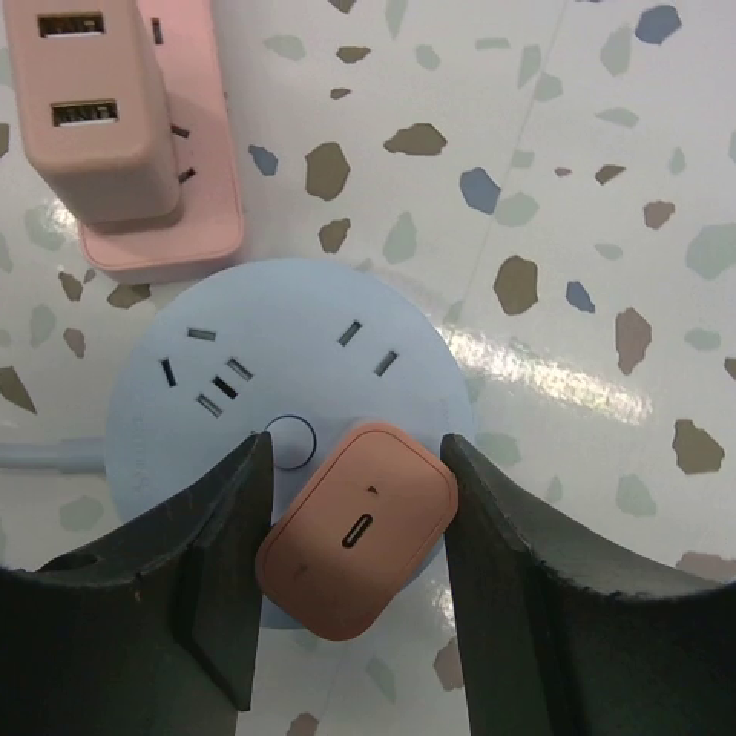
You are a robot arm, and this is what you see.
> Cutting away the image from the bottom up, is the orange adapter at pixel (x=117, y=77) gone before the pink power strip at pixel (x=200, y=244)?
No
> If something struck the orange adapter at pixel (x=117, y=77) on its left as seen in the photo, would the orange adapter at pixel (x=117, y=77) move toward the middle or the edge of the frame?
The middle
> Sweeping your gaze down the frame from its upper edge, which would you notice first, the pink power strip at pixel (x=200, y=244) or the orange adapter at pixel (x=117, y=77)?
The orange adapter
